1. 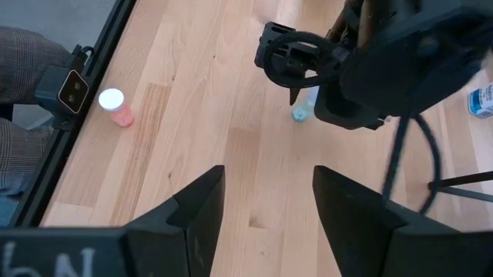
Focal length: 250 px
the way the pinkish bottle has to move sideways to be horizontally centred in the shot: right.
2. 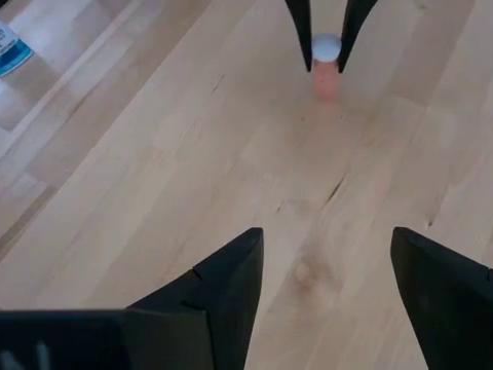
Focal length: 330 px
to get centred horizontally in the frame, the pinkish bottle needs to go left.
